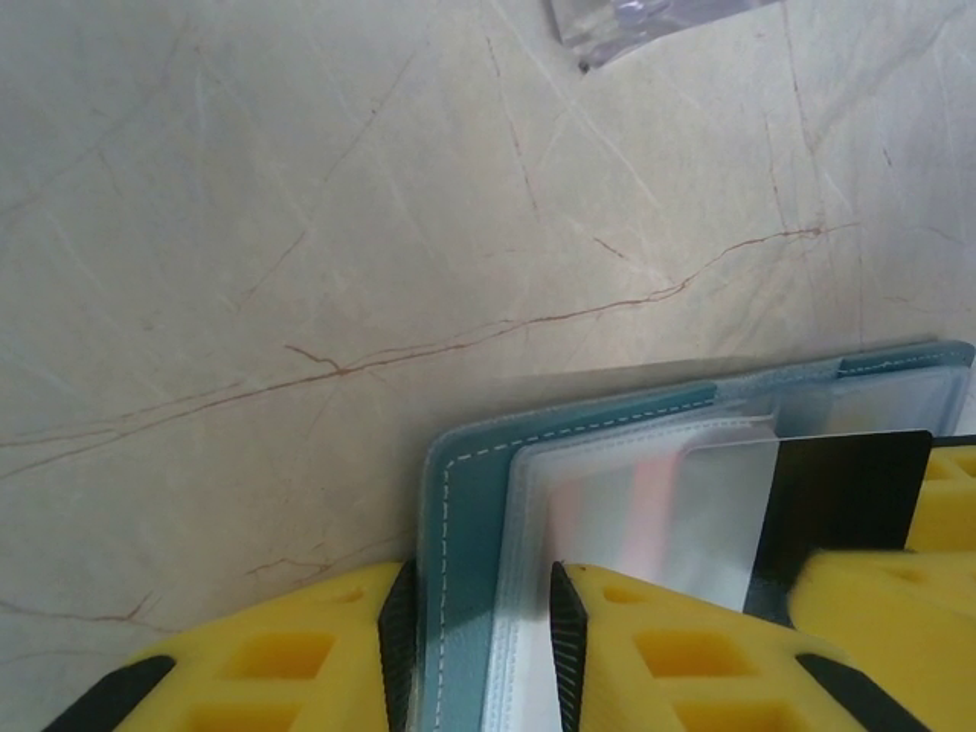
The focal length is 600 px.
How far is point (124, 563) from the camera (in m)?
0.07
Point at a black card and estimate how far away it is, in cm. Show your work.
Pixel: (839, 504)
Opposite edges: (768, 509), (907, 538)
Size in pixels = sqrt((907 - 768)^2 + (538 - 509)^2) = 142 px
True size: about 2.8 cm
Distance = focal length * true size / size in pixels = 600 * 2.8 / 142 = 11.8 cm
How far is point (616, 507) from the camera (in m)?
0.10
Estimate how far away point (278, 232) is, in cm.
6.8
